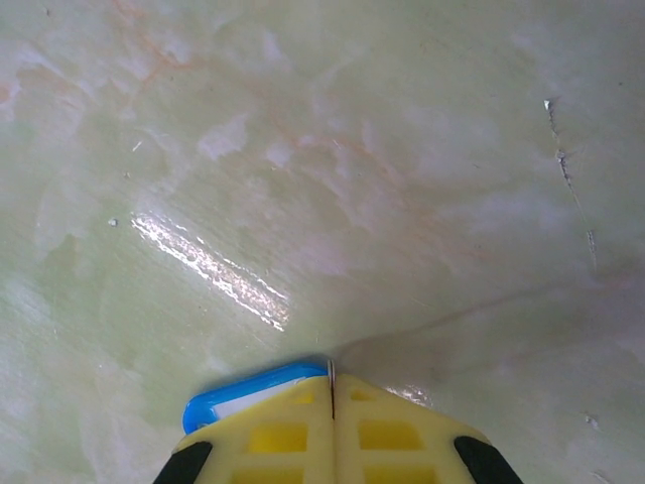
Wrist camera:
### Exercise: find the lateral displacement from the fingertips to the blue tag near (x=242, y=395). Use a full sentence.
The off-center distance of the blue tag near (x=242, y=395) from the gripper centerline is 2.5 centimeters left.

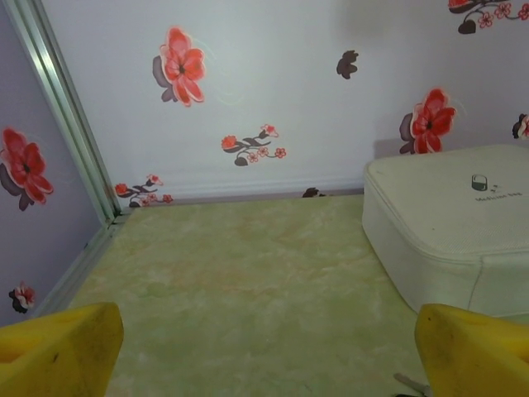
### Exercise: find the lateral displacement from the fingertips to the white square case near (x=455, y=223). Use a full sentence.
The off-center distance of the white square case near (x=455, y=223) from the gripper centerline is 19.9 centimeters right.

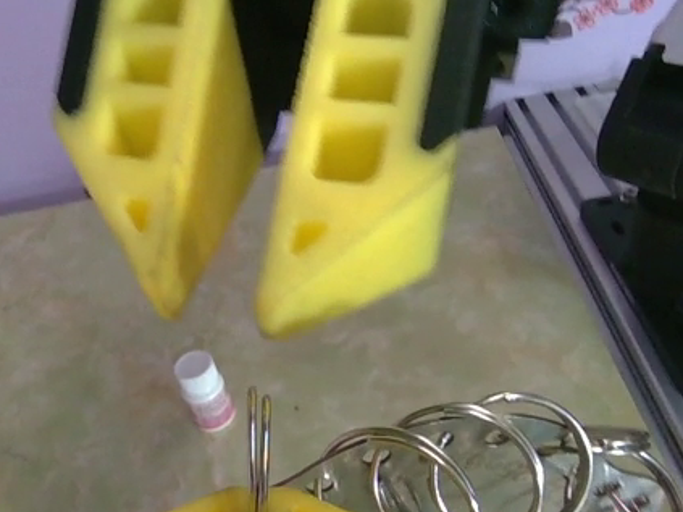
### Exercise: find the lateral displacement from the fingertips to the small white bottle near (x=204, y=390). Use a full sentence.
The off-center distance of the small white bottle near (x=204, y=390) from the gripper centerline is 3.5 centimeters left.

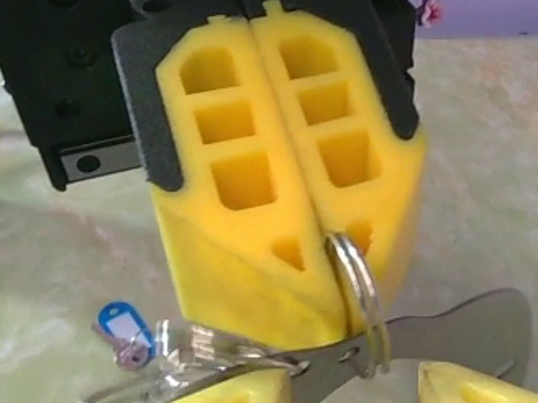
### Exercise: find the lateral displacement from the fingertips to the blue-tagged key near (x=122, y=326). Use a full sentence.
The off-center distance of the blue-tagged key near (x=122, y=326) from the gripper centerline is 13.6 centimeters left.

